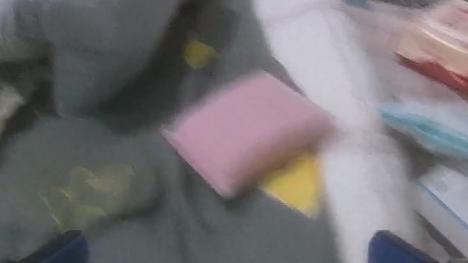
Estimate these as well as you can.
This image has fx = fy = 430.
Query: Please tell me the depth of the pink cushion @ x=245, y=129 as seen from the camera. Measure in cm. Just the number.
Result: 31.1
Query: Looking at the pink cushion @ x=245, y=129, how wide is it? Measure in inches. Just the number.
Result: 4.1
